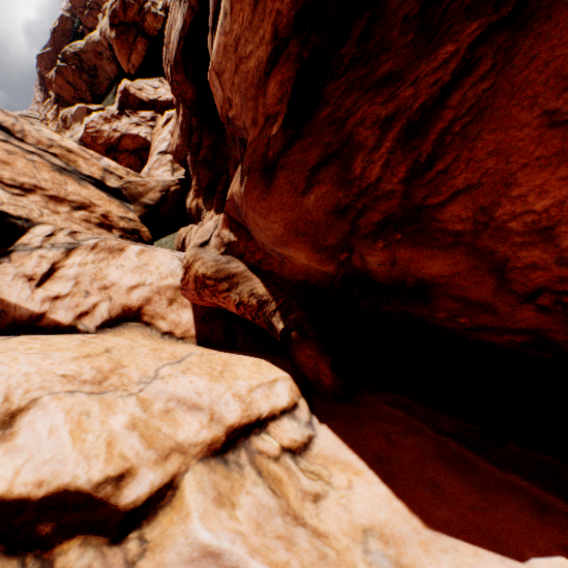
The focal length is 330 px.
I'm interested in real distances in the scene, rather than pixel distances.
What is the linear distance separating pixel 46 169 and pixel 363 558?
20.7 m

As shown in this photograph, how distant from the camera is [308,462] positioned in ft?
21.0

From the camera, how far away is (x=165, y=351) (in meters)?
8.83

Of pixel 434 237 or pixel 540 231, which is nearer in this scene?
pixel 540 231

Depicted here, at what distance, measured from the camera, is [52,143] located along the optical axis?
18.6m

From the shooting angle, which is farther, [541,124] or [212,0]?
[212,0]

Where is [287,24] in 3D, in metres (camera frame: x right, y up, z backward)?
(0.04, 4.30, -5.53)

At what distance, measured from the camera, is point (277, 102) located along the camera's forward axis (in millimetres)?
6375

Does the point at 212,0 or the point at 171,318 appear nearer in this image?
the point at 212,0

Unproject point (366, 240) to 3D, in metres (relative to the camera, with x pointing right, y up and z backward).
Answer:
(1.47, 0.78, -6.04)

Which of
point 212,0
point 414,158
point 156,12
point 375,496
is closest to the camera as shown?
point 414,158

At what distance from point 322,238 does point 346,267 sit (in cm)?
80

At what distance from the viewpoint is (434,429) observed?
19.3 feet

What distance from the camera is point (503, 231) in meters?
4.40

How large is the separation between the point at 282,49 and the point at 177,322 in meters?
8.27

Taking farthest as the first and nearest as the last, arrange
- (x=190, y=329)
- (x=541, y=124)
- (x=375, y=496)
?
(x=190, y=329) → (x=375, y=496) → (x=541, y=124)

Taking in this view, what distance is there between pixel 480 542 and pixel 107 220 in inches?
768

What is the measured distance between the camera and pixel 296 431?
6.83 metres

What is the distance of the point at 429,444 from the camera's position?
5.66 meters

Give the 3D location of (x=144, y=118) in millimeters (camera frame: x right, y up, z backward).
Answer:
(-14083, 16581, -32730)

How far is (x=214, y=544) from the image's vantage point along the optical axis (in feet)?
16.4

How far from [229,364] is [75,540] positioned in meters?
4.29

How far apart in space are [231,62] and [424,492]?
8.55m
